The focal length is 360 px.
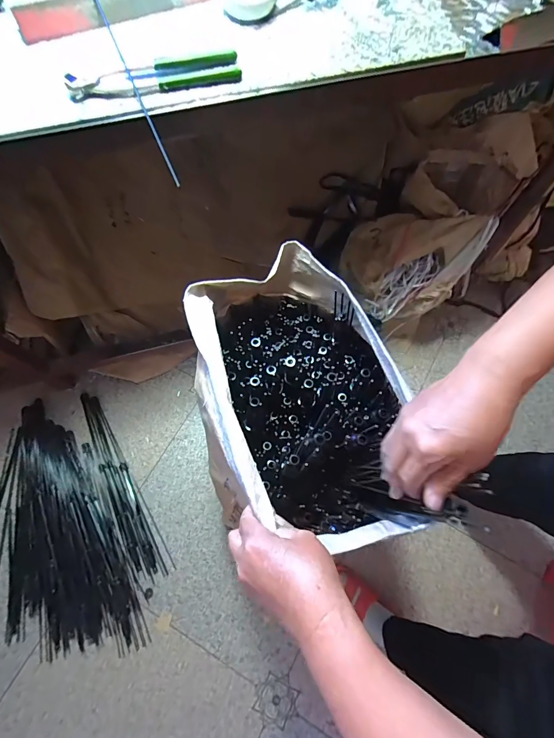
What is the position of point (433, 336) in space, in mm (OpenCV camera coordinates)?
(504, -105, 1167)

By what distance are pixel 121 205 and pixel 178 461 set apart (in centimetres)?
77.6

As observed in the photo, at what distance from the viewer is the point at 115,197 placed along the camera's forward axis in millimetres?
1060

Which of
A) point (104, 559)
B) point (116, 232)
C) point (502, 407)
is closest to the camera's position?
point (502, 407)

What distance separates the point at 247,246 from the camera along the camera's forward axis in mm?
1214

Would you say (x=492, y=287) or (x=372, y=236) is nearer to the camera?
(x=372, y=236)

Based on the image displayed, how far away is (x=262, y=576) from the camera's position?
0.28 metres

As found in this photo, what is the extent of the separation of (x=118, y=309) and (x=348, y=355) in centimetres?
83.3

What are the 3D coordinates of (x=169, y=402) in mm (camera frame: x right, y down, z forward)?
(-328, 102, 1105)

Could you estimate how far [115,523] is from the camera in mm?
987

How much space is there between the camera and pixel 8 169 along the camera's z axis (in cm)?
89.5

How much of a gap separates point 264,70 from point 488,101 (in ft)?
2.15

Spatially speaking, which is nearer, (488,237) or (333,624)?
(333,624)

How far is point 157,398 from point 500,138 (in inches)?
44.91

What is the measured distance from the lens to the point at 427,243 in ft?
2.83

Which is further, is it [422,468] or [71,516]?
[71,516]

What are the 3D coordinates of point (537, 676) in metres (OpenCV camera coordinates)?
(0.307, 0.363, 0.427)

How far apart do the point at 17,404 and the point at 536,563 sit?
1.53 metres

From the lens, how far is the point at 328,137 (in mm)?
925

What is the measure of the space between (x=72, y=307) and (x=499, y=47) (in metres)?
1.05

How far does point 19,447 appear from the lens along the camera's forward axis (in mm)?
1073

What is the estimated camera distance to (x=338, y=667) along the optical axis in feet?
0.77

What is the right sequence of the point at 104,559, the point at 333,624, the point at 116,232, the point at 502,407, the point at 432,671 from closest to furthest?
the point at 333,624 → the point at 502,407 → the point at 432,671 → the point at 104,559 → the point at 116,232
